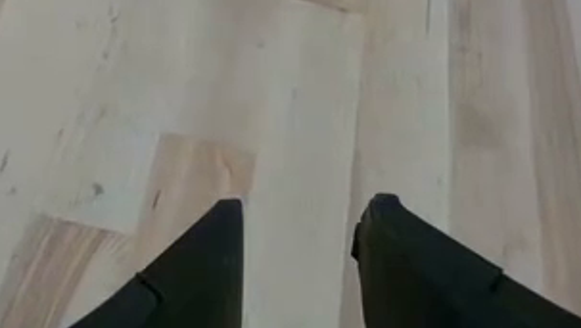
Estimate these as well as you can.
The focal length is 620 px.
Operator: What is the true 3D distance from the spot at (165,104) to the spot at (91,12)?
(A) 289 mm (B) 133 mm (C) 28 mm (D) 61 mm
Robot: D
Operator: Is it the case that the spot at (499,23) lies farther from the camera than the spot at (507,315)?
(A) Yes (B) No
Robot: A
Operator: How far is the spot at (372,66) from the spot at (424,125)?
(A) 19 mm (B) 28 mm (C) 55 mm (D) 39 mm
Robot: D
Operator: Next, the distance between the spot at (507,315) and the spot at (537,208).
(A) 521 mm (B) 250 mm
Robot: B
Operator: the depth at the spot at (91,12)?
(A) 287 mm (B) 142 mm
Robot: A
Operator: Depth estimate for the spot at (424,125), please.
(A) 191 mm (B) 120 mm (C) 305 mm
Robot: C
